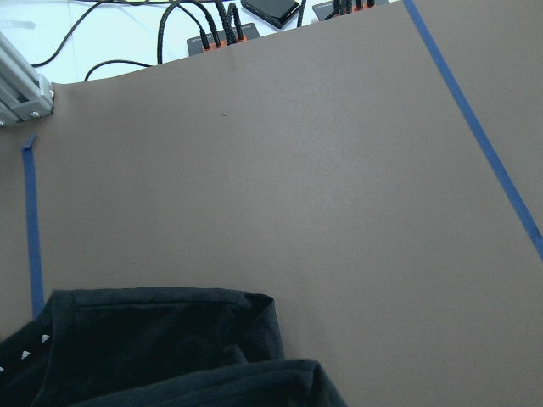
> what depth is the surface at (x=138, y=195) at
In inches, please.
13.6 in
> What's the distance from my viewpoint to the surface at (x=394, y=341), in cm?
29.2 cm
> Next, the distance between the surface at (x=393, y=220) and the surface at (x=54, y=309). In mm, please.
280 mm
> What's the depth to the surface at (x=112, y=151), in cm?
36.4 cm
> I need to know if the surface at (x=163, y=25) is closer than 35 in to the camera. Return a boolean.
true
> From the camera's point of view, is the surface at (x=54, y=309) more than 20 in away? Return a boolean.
false
